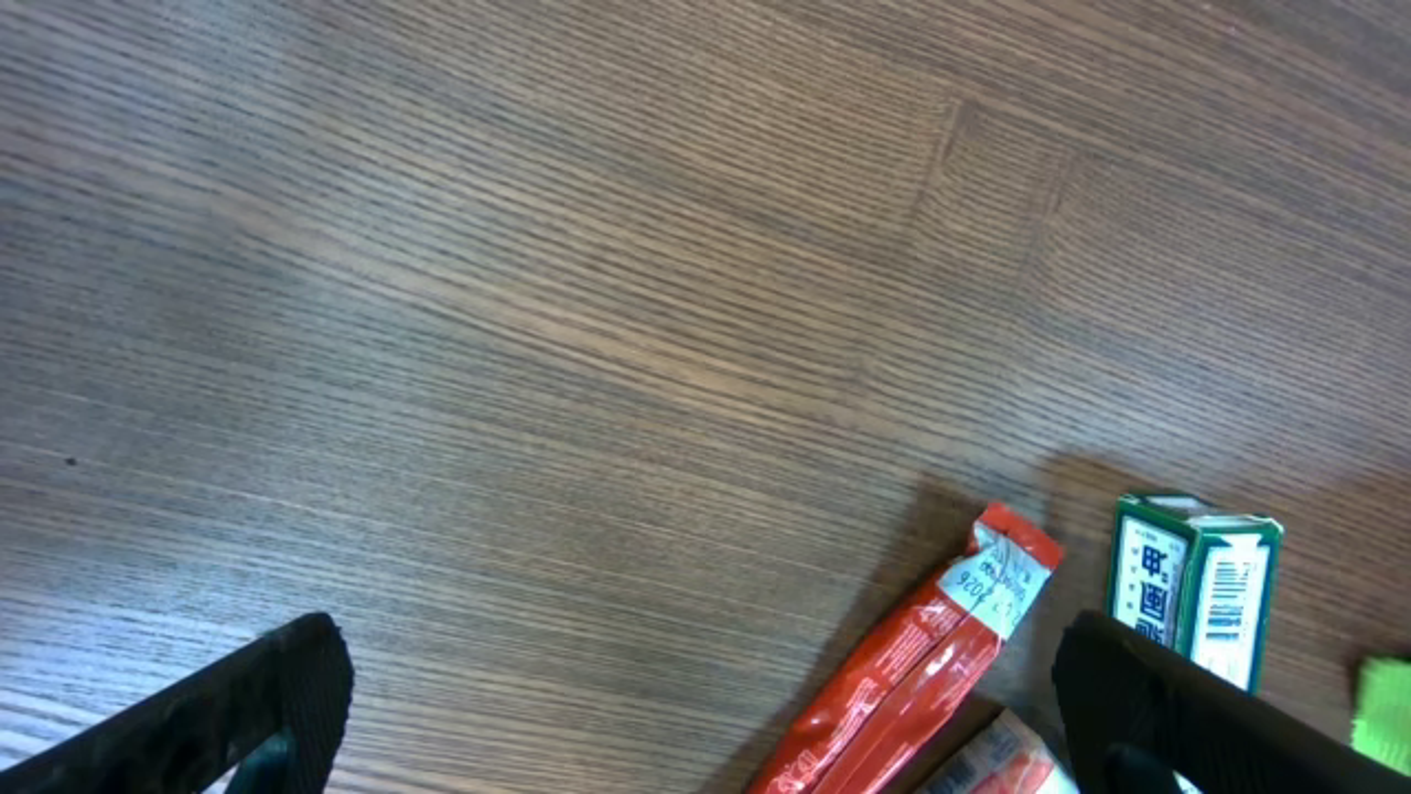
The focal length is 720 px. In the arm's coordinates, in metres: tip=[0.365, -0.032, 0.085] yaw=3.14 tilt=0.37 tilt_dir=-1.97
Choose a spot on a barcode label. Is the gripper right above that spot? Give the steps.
Barcode label: pixel (1237, 563)
Spot straight below the gripper: (651, 480)
Offset right in the image ≈ 0.151 m
Offset up in the image ≈ -0.019 m
Image right, in the arm's axes = (cos(yaw), sin(yaw)) = (cos(3.14), sin(3.14)) = (-1.000, 0.002)
Image up, in the arm's axes = (-sin(yaw), cos(yaw)) = (-0.002, -1.000)
Move = offset right × image right + offset up × image up = 0.151 × (-1.000, 0.002) + (-0.019) × (-0.002, -1.000) = (-0.151, 0.019) m
Target = tip + move = (0.365, -0.032) + (-0.151, 0.019) = (0.214, -0.013) m
Length of the move = √((-0.151)² + 0.019²) = 0.152 m
Lined up (within 0.02 m)? 0.152 ≥ 0.02, so no
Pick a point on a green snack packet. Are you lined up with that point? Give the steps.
Green snack packet: pixel (1193, 550)
Spot straight below the gripper: (651, 480)
Offset right in the image ≈ 0.140 m
Offset up in the image ≈ -0.016 m
Image right, in the arm's axes = (cos(yaw), sin(yaw)) = (cos(3.14), sin(3.14)) = (-1.000, 0.002)
Image up, in the arm's axes = (-sin(yaw), cos(yaw)) = (-0.002, -1.000)
Move = offset right × image right + offset up × image up = 0.140 × (-1.000, 0.002) + (-0.016) × (-0.002, -1.000) = (-0.140, 0.016) m
Target = tip + move = (0.365, -0.032) + (-0.140, 0.016) = (0.225, -0.016) m
Length of the move = √((-0.140)² + 0.016²) = 0.141 m
Lined up (within 0.02 m)? 0.141 ≥ 0.02, so no
